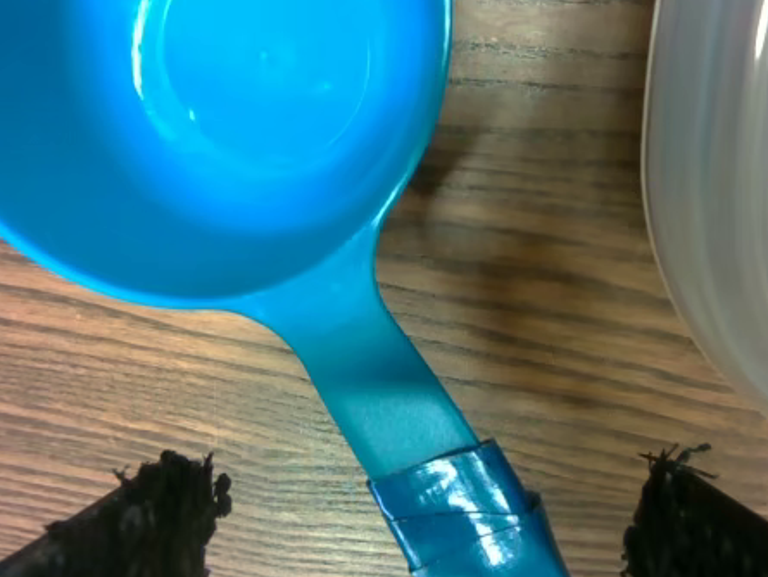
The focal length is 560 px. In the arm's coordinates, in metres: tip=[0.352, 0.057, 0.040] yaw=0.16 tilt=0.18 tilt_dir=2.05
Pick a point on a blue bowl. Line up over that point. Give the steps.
Blue bowl: at (171, 123)
Spot straight below the gripper: (429, 491)
Gap right in the picture ≈ -0.060 m
Gap up in the picture ≈ 0.060 m
Picture right, in the arm's axes = (cos(yaw), sin(yaw)) = (cos(0.16), sin(0.16)) = (0.987, 0.159)
Picture up, in the arm's axes = (-sin(yaw), cos(yaw)) = (-0.159, 0.987)
Move = gap right × picture right + gap up × picture up = -0.060 × (0.987, 0.159) + 0.060 × (-0.159, 0.987) = (-0.069, 0.050) m
New position = tip + move = (0.352, 0.057) + (-0.069, 0.050) = (0.283, 0.107) m
Length of the move = √((-0.069)² + 0.050²) = 0.085 m
Lined up already (within 0.02 m)? 0.085 ≥ 0.02, so no
